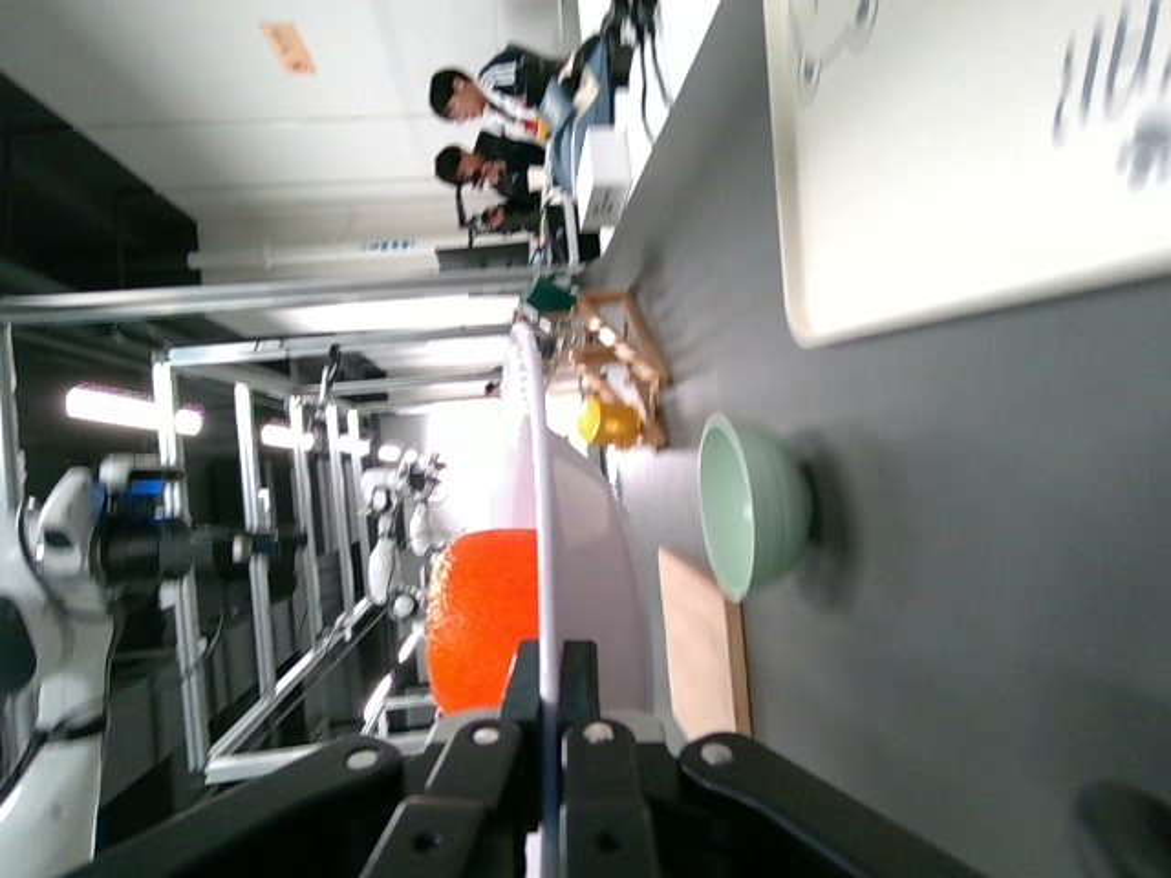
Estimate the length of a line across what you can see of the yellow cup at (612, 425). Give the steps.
Real span ≈ 8.6 cm
Endpoints: (579, 417), (639, 432)
Span in the image = sqrt((639 - 579)^2 + (432 - 417)^2) = 62 px
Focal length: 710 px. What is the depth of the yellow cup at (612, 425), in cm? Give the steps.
Depth = focal length * real span / span in the image = 710 * 8.6 / 62 = 98.5 cm
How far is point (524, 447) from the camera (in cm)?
25.4
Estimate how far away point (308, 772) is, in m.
0.107
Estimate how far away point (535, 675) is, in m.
0.142
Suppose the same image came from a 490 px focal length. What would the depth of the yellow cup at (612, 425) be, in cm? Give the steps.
Depth = focal length * real span / span in the image = 490 * 8.6 / 62 = 68.0 cm
